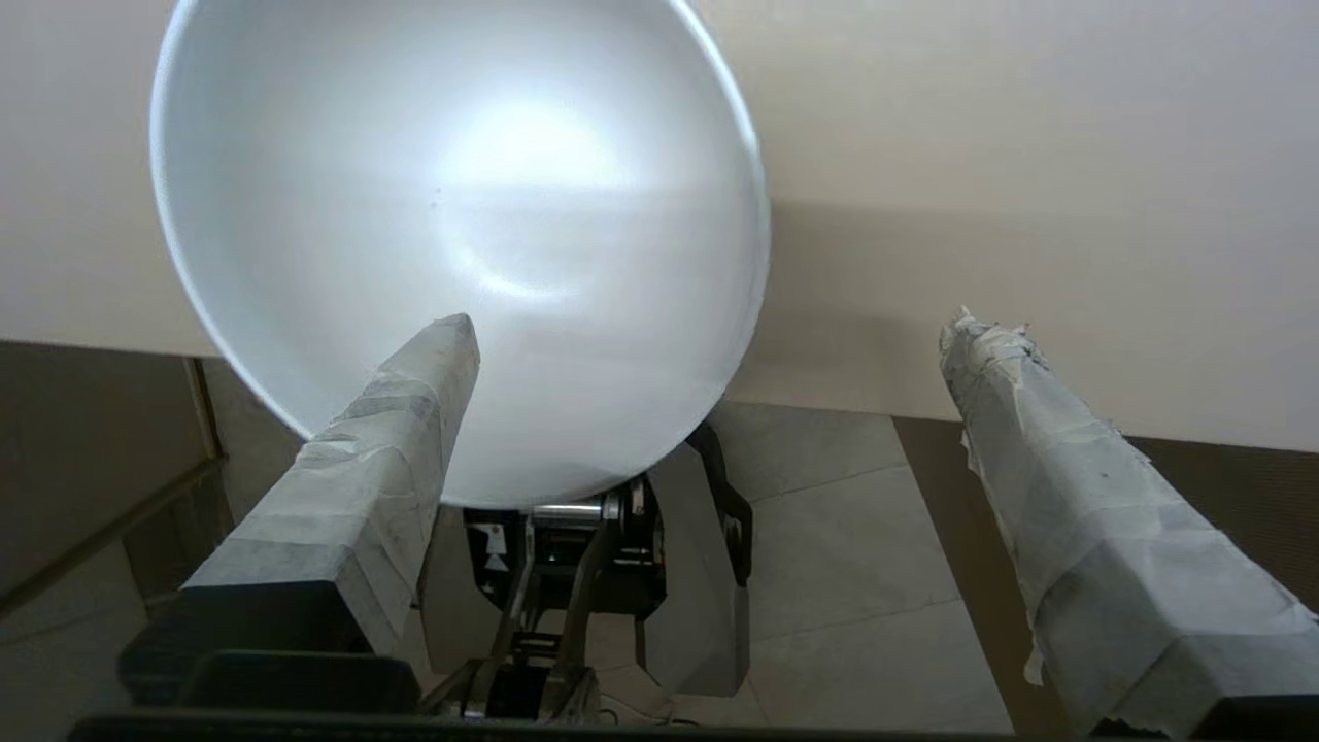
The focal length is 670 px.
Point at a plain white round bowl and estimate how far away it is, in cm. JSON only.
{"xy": [433, 158], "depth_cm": 15.7}
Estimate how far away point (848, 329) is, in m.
0.178
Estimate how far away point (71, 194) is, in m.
0.186
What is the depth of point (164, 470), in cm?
128.6
